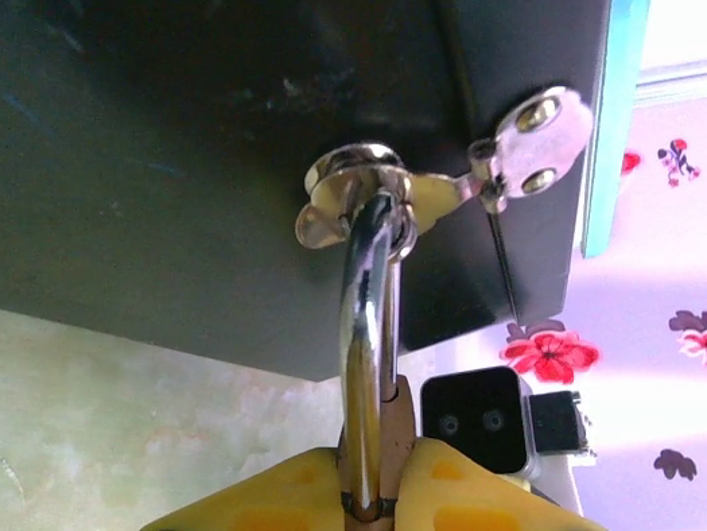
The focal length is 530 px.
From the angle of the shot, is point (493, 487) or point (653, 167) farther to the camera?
point (653, 167)

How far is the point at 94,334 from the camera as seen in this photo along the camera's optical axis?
0.150m

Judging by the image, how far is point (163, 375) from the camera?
0.176 meters

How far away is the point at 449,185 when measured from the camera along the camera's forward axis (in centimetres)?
8.0

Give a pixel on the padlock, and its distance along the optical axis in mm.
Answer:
[366,334], 69 mm

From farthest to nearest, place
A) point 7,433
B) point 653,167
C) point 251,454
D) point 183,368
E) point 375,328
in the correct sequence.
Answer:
point 653,167
point 251,454
point 183,368
point 7,433
point 375,328

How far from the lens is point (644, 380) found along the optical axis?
0.626 m

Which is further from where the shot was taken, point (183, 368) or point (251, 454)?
point (251, 454)

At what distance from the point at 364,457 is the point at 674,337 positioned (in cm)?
68.3

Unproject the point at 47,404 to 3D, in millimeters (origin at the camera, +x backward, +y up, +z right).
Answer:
(-134, -35, -78)

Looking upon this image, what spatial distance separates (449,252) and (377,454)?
0.056m

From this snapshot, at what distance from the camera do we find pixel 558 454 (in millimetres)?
198

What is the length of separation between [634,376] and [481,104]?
668 millimetres

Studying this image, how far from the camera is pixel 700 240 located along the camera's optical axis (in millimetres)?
659

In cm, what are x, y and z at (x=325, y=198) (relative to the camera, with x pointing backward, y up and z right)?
(-7.9, 1.0, -0.4)

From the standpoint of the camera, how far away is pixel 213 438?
0.199 meters

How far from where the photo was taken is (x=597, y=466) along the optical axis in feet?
2.003

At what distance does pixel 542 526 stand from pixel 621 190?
29.30 inches

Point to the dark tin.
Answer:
[175,119]
